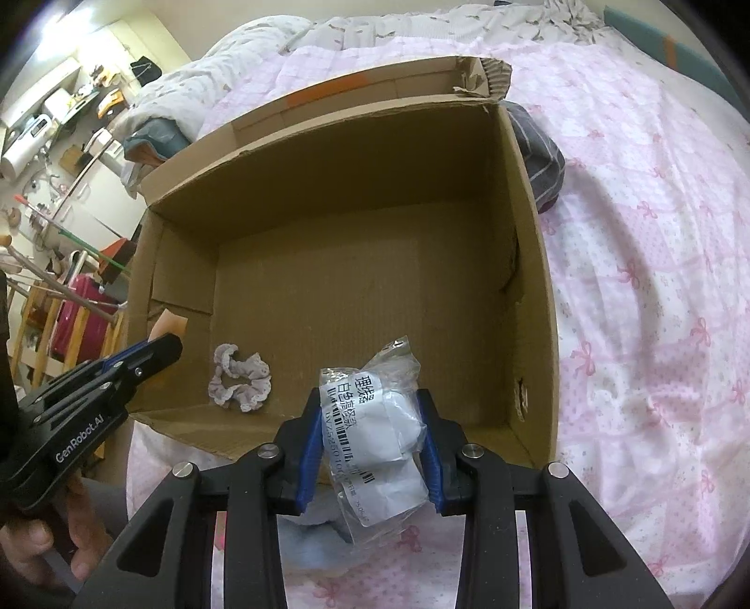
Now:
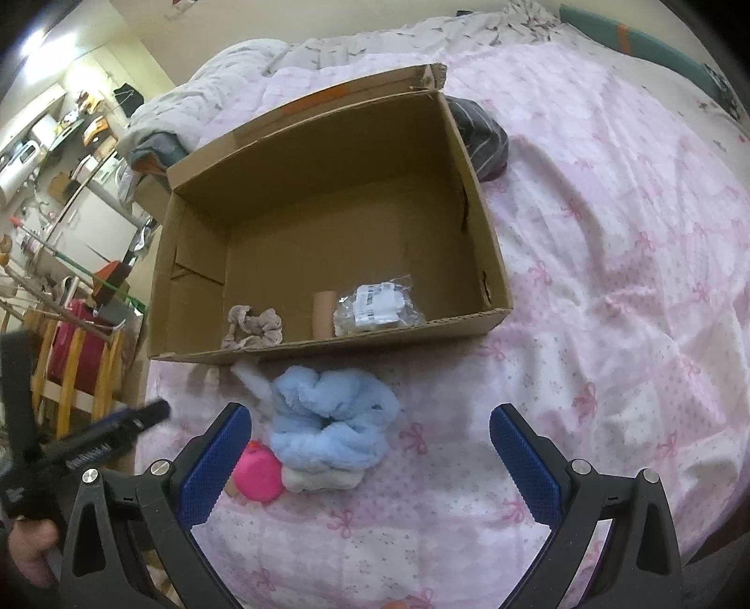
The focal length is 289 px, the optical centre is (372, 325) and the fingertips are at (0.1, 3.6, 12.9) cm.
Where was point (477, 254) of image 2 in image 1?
[520, 345]
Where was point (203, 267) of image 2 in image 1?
[184, 298]
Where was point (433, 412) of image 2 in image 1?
[430, 521]
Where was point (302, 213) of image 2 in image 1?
[302, 239]
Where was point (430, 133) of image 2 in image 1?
[476, 154]
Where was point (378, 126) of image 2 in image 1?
[409, 141]
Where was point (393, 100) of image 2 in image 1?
[434, 109]
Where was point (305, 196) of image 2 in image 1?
[308, 217]
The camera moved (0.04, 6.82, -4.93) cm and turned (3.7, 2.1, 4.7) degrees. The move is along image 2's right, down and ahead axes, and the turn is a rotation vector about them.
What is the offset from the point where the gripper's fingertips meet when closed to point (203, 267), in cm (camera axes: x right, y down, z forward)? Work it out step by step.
Same point in image 1: (184, 298)
Lens distortion: too large to triangulate
Estimated depth ≈ 27.9 cm
Right of the camera ≈ -19.0 cm
Down from the camera ≈ -6.4 cm
From the fingertips = (right, down, depth) - fingertips = (-19.0, -6.4, 27.9) - (0.1, 3.6, 12.9) = (-19.1, -10.0, 15.0) cm
Would closing now pinch that exact spot? no
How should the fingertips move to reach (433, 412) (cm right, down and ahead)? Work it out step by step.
Same point in image 1: (430, 521)
Lens distortion: too large to triangulate
Estimated depth ≈ 19.2 cm
Right of the camera ≈ 4.2 cm
Down from the camera ≈ 6.1 cm
From the fingertips = (right, down, depth) - fingertips = (4.2, 6.1, 19.2) - (0.1, 3.6, 12.9) = (4.1, 2.5, 6.3) cm
Would closing now pinch that exact spot? no
